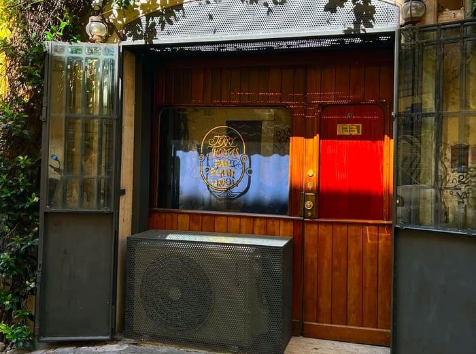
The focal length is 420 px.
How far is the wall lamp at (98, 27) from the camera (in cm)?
356.6
